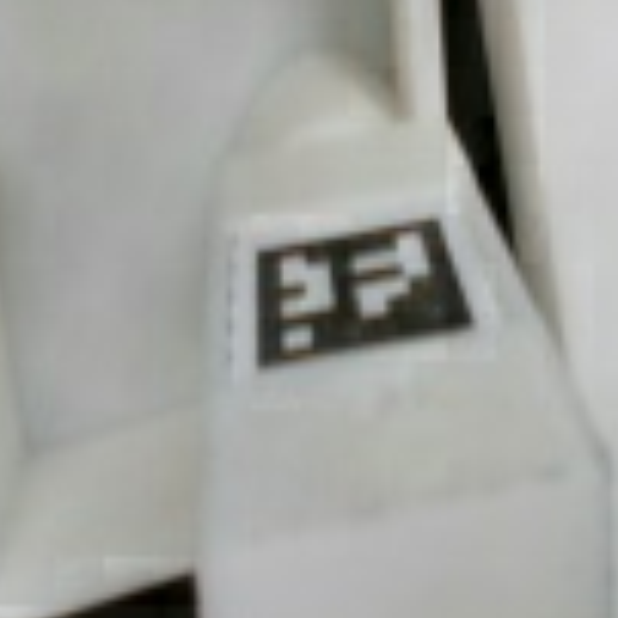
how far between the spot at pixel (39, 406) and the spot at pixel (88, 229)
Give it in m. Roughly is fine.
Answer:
0.02 m
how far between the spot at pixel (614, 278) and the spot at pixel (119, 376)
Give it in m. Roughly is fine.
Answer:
0.08 m
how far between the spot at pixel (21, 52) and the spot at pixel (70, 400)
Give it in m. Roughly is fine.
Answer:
0.03 m
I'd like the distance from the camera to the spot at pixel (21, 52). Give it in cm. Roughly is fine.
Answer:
15 cm
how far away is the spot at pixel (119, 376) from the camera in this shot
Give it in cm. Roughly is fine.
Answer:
16 cm
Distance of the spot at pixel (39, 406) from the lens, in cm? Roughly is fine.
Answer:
16 cm
